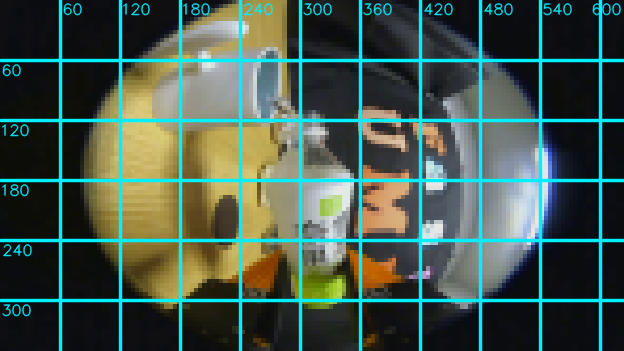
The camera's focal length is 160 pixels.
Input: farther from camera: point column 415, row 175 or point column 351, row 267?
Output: point column 415, row 175
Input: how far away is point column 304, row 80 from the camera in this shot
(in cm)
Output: 66.7cm
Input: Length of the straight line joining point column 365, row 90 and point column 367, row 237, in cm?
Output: 83.4cm
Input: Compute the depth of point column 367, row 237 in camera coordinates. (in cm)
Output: 61.9cm
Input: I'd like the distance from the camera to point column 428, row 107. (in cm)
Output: 74.7cm
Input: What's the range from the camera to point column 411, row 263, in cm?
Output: 63.2cm
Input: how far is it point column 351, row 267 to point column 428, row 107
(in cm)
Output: 116.1cm
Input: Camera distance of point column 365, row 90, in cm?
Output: 69.5cm
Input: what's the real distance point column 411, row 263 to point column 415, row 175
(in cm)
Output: 54.6cm
